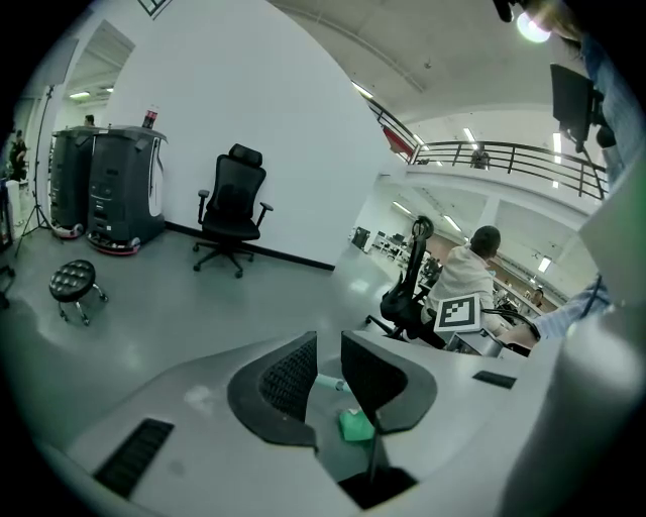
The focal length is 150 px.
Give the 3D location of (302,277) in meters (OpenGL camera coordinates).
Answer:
(-0.305, -0.247, -1.955)

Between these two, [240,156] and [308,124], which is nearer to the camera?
[240,156]

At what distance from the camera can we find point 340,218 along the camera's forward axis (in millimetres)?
2160

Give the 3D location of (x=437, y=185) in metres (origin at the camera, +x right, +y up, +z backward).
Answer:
(2.638, 1.727, -2.929)

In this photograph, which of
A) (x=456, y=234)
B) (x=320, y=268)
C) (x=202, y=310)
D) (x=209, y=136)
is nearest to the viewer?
(x=202, y=310)

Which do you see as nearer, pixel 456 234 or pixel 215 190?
pixel 215 190

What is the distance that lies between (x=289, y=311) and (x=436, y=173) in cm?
419.6

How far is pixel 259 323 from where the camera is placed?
1.049 m

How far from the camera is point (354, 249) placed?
4.907m

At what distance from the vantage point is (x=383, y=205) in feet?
17.909

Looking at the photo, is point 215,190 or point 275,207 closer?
point 215,190

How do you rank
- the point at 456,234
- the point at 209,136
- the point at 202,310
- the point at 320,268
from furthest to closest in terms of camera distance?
the point at 456,234
the point at 320,268
the point at 209,136
the point at 202,310

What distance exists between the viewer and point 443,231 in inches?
215.80

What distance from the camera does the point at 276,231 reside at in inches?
76.10

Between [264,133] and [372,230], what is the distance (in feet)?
16.988

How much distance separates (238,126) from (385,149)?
192.1cm

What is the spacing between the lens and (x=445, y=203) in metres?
4.057

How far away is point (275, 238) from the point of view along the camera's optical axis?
1.971m

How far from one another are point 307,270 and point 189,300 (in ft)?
4.965

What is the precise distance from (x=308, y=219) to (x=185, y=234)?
163.5 cm

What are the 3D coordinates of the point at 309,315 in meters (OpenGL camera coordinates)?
(-0.153, -0.538, -1.372)

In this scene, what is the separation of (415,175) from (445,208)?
6.424 feet

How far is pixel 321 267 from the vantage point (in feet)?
7.979
